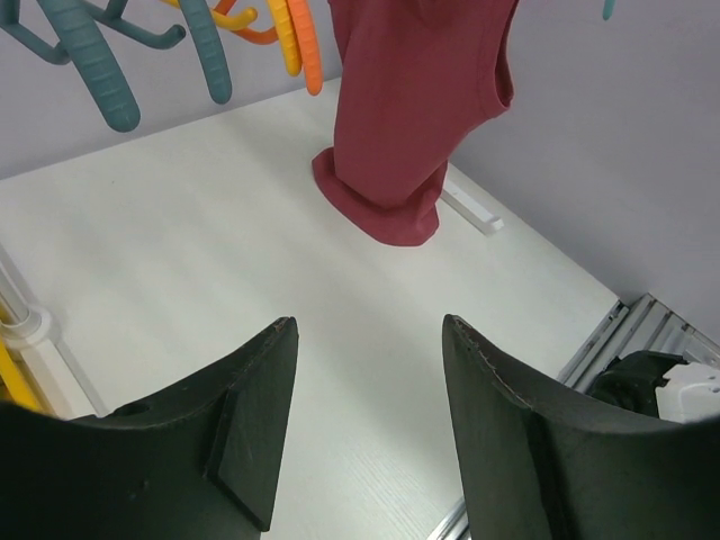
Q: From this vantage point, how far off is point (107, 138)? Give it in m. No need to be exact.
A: 0.68 meters
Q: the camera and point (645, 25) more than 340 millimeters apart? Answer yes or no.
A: Yes
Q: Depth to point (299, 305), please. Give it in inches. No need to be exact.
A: 23 inches
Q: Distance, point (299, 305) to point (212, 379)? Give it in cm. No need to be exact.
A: 50 centimeters
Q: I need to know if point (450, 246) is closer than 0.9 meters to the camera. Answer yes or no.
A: Yes
